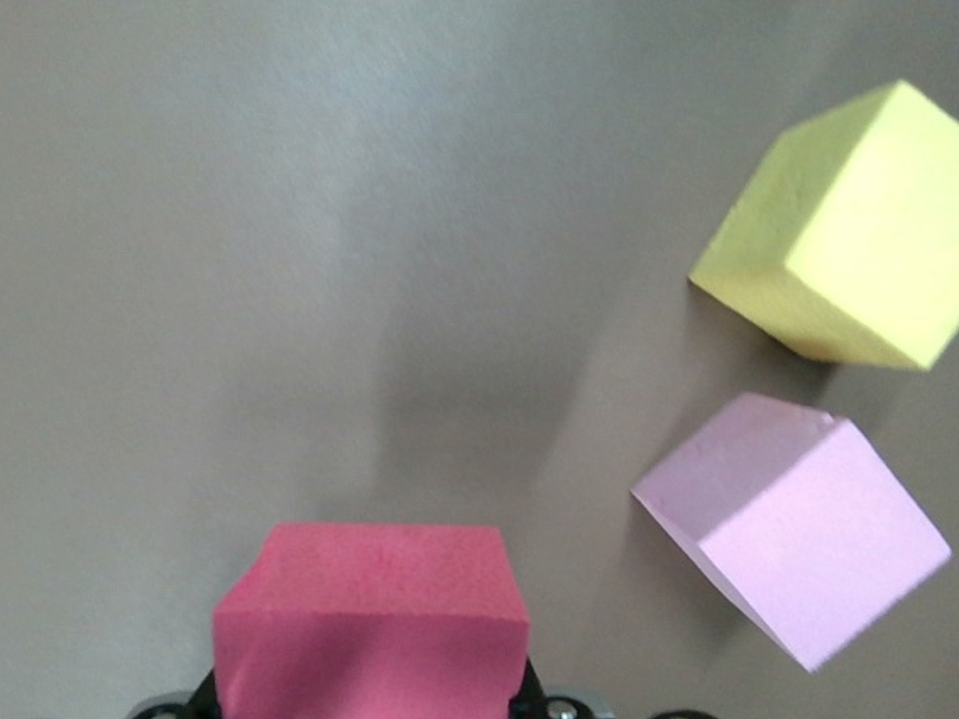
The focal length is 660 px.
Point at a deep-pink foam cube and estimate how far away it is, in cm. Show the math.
Location: (371, 642)
Opposite edges: (215, 668), (523, 668)
Apparent size = 523 − 215 = 308 px
Actual size ≈ 5.6 cm
Depth = focal length × actual size / apparent size = 660 × 5.6 / 308 = 12.0 cm
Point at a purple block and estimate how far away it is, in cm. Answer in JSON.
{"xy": [777, 498], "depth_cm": 19.9}
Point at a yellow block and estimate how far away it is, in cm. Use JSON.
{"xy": [832, 252], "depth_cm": 19.1}
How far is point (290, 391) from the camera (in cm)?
24.8
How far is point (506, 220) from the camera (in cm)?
24.2
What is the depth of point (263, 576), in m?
0.133
